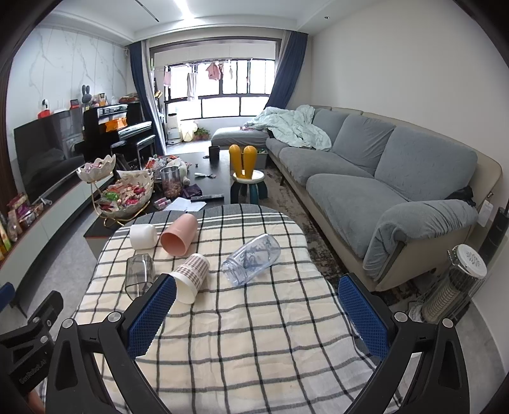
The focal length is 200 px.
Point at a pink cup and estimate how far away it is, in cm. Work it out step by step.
Position in the image: (177, 238)
Edge pixels: (167, 227), (192, 240)
Apparent size = √((192 − 167)² + (240 − 227)²) = 28 px
Real size ≈ 6.7 cm
Depth = focal length × real size ÷ apparent size = 200 × 6.7 ÷ 28 = 47.9 cm
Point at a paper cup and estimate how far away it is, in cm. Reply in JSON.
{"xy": [190, 275], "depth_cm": 34.2}
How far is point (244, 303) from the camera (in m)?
0.358
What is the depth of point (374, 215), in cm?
76.0
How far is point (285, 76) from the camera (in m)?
2.742
